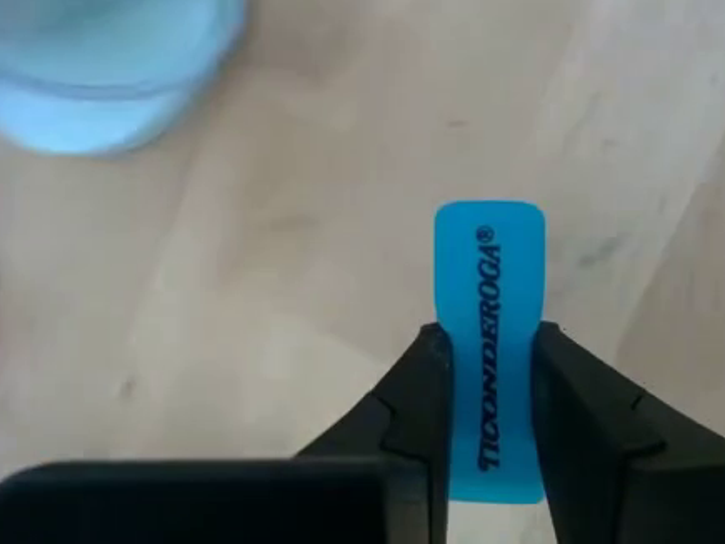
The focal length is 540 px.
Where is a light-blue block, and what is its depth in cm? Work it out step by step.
Pixel: (490, 304)
Endpoints: (489, 201), (489, 503)
Apparent span = 503 - 201 = 302 px
Physical span: about 4.9 cm
Distance from the camera = focal length * physical span / apparent span = 540 * 4.9 / 302 = 8.8 cm
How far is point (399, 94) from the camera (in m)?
0.147
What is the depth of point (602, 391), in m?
0.075
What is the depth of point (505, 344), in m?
0.088
